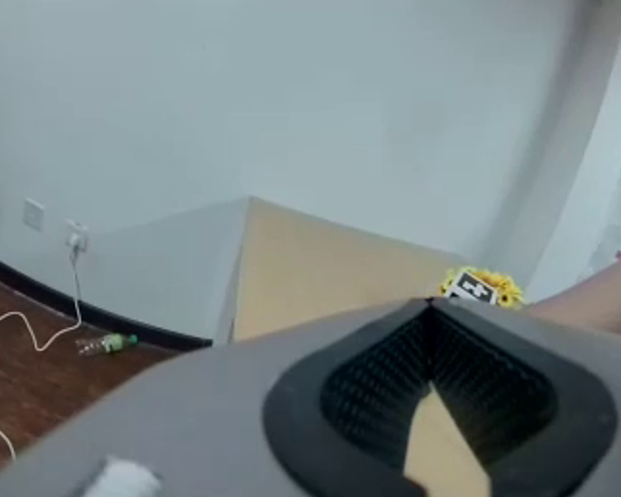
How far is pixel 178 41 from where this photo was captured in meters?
0.803

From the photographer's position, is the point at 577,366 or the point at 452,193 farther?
the point at 452,193

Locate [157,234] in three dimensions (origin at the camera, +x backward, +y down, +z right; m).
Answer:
(-1.087, -0.030, -0.551)

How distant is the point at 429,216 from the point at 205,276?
3.103ft

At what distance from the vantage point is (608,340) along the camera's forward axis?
0.057 m

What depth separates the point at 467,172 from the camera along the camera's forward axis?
3.796ft

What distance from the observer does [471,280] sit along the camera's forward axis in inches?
23.77

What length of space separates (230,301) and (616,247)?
2199mm

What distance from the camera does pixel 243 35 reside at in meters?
0.815

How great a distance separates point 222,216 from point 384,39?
0.875 m

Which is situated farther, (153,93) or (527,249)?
(527,249)

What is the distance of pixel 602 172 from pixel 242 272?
1.764 metres

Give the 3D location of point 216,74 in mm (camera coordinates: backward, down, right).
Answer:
(-866, -533, -338)

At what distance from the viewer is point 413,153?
107.8cm

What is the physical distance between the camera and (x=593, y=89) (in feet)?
2.864

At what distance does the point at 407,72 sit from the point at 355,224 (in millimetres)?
645

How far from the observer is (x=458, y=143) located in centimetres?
108.6

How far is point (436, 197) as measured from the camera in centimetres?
118.8

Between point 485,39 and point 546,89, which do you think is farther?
point 546,89

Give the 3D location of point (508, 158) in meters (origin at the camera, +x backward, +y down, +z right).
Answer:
(-1.158, -0.407, 0.958)

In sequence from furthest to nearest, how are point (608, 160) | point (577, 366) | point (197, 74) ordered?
point (608, 160)
point (197, 74)
point (577, 366)

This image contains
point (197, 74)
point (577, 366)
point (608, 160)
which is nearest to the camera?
point (577, 366)

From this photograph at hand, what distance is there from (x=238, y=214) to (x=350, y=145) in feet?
1.560
